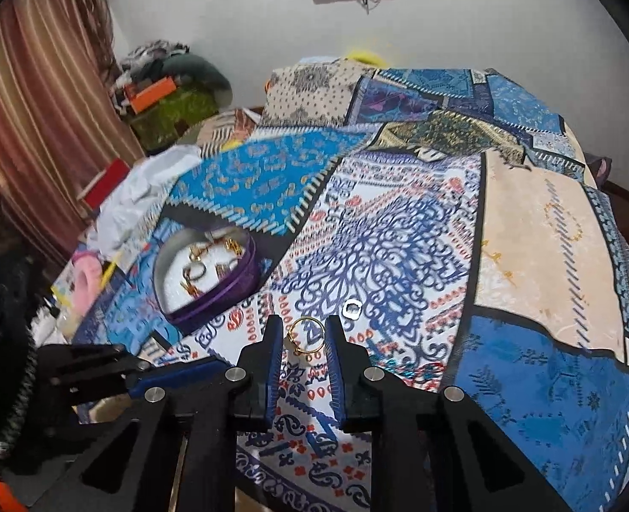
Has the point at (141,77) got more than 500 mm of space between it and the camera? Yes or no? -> Yes
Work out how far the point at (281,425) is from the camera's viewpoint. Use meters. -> About 0.105 m from the camera.
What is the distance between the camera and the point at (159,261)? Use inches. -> Roughly 8.7 in from the viewpoint.
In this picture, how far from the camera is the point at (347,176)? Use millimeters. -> I'd say 279 mm.
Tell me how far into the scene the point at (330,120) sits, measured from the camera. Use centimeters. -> Roughly 49.5 cm from the viewpoint.
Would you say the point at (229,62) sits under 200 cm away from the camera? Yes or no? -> Yes
